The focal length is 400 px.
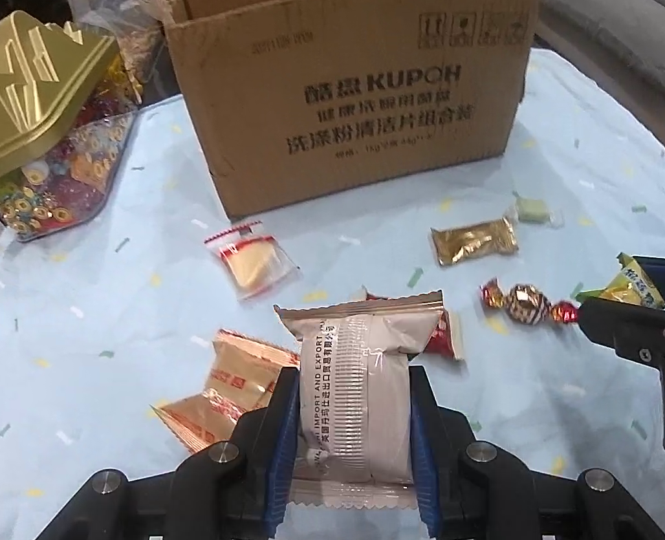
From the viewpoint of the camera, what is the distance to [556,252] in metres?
0.25

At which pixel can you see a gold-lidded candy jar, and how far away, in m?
[45, 122], 0.233 m

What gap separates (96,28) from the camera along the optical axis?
0.38 m

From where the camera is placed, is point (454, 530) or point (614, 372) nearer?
point (454, 530)

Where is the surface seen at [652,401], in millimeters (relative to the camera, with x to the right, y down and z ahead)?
(196, 80, 176)

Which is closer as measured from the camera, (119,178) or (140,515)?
(140,515)

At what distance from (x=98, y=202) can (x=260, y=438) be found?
316mm

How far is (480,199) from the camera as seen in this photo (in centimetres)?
28.0

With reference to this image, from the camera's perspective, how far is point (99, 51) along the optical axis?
313 mm

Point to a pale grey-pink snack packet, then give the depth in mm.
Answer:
(359, 388), 98 mm

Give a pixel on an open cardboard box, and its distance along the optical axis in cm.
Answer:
(356, 96), 22.7 cm

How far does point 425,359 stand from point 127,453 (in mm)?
182

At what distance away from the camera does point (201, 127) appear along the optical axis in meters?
0.21

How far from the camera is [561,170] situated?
295 mm

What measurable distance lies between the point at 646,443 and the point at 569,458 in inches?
2.23

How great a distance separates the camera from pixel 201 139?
22.3 centimetres

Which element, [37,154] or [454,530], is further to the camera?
[37,154]

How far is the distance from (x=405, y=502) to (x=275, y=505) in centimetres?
4.1

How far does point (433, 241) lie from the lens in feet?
0.84

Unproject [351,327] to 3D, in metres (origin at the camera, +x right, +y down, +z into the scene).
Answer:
(0.005, 0.016, 0.108)
